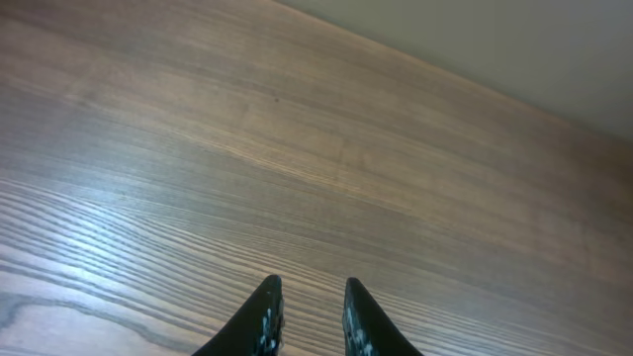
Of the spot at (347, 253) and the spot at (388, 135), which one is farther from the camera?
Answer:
the spot at (388, 135)
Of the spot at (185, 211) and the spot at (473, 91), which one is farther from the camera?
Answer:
the spot at (473, 91)
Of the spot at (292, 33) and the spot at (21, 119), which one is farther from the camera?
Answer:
the spot at (292, 33)
